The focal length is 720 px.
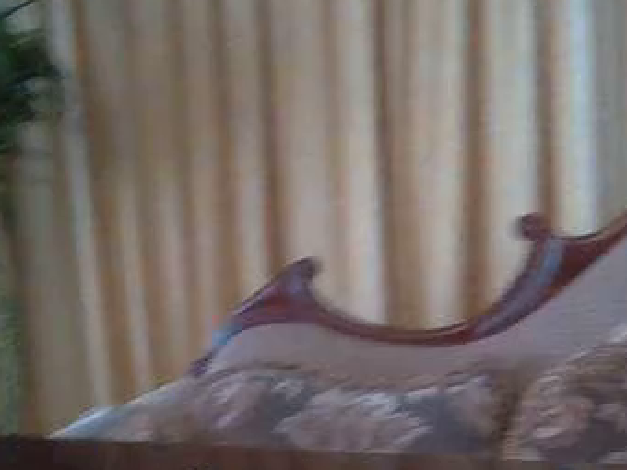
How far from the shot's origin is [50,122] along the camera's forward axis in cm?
271.8

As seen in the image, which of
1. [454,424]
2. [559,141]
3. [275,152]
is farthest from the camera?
[275,152]

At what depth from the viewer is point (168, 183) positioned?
8.439 ft

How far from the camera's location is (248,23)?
245.0 cm

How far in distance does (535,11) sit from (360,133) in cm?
61.5

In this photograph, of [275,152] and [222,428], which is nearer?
[222,428]

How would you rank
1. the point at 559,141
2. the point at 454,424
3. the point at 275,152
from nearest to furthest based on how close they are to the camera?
the point at 454,424 → the point at 559,141 → the point at 275,152

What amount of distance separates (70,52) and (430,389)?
6.131 feet

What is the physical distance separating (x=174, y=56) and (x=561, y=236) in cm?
150.6

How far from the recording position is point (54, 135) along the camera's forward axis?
2.708 metres

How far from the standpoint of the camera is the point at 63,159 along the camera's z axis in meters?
2.705

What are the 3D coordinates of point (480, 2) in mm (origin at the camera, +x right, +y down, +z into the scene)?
(495, -680, 2192)

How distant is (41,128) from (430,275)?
4.976ft

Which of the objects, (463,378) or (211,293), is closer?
(463,378)

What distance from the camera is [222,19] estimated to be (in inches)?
97.59

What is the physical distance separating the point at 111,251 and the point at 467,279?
1.282 meters

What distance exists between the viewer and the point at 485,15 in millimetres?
2187

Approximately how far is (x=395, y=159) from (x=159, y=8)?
96.6 cm

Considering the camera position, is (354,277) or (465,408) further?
(354,277)

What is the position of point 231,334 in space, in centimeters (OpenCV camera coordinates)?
(-21.2, 26.2, 188.4)

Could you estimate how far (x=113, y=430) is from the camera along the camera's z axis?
146.9cm

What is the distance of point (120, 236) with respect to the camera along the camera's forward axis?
2645 mm

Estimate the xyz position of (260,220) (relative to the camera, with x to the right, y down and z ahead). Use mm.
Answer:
(-173, -45, 2462)
